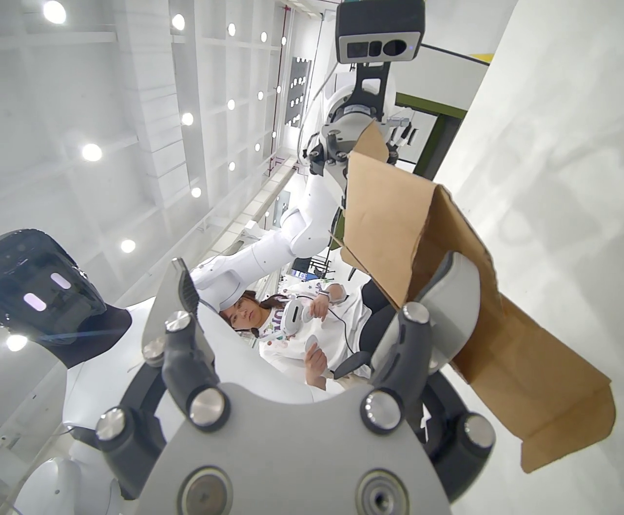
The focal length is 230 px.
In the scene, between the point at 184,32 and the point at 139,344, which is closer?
the point at 139,344

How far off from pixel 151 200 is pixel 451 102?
5.13 meters

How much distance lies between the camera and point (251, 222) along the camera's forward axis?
20.217 ft

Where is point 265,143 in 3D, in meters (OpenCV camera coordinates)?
(-1.269, -3.046, 6.818)

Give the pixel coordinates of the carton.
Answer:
(390, 219)

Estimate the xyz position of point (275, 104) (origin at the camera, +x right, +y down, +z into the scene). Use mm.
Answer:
(-931, -3992, 6414)

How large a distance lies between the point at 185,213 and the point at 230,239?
1249mm

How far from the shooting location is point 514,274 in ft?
0.88

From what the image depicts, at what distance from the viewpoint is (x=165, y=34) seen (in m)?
3.50

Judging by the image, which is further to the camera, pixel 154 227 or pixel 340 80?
pixel 154 227

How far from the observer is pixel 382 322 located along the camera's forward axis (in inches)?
30.16

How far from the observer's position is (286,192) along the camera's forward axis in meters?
6.67

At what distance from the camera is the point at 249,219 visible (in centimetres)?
633.7

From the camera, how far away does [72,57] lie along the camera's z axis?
106.69 inches

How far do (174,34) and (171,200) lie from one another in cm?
292.4

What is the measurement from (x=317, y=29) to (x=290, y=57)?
0.91m

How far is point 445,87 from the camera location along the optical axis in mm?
1102

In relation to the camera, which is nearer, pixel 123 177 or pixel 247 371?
pixel 247 371
